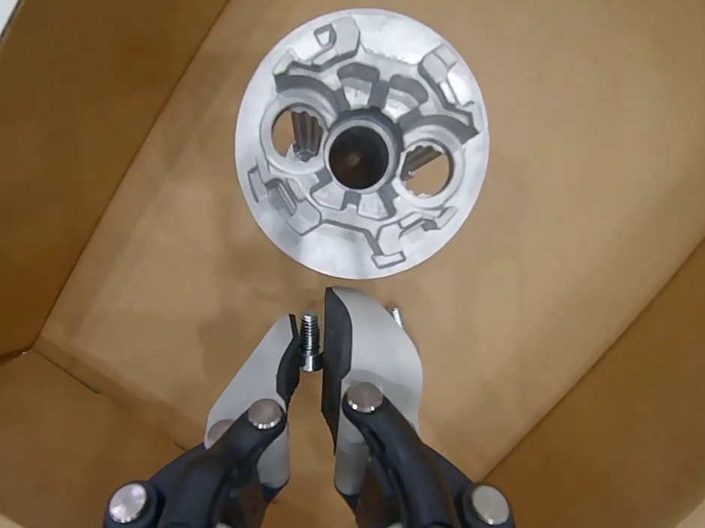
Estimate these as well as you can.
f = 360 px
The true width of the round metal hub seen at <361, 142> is 6 cm.
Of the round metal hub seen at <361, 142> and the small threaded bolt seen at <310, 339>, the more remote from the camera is the small threaded bolt.
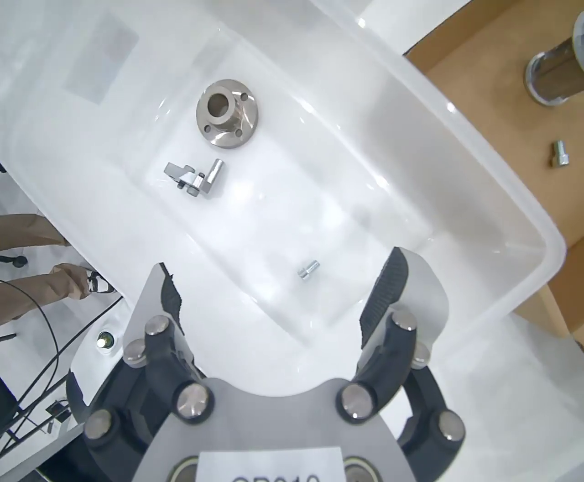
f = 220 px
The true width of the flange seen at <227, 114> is 6 cm.
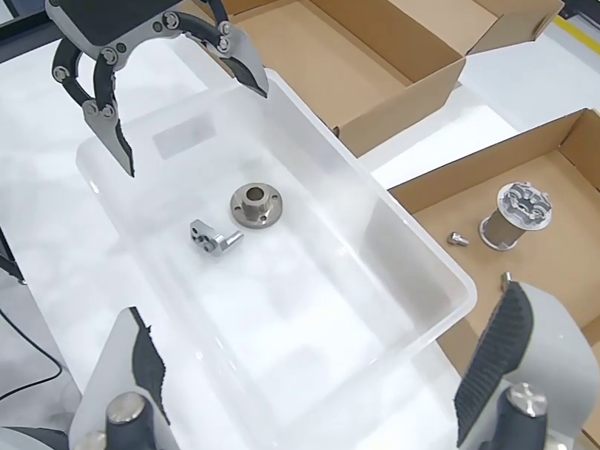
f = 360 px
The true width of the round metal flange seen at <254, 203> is 6 cm.
